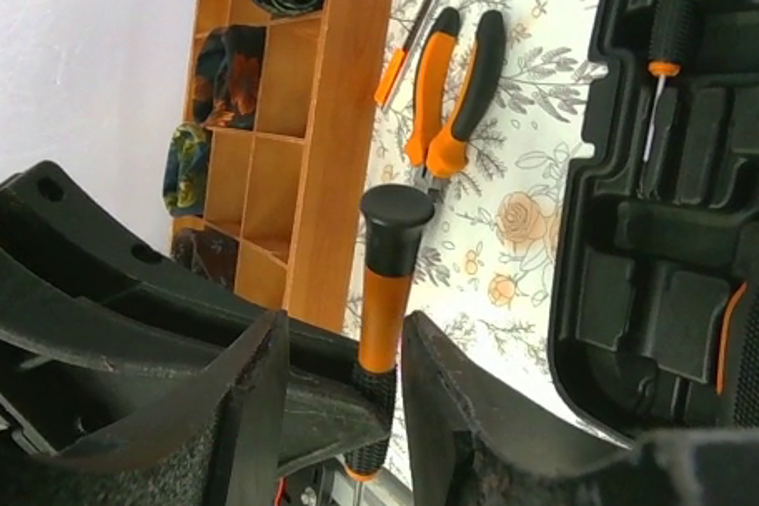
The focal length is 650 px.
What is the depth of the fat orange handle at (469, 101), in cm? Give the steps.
Physical size ≈ 8.9 cm
Opposite edges: (439, 176), (502, 20)
Apparent size = √((502 - 439)² + (176 - 20)²) = 168 px
Distance from the camera = focal length · physical size / apparent size = 650 · 8.9 / 168 = 34.4 cm
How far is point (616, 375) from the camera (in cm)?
27.1
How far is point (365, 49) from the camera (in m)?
0.44
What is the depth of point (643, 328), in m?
0.26
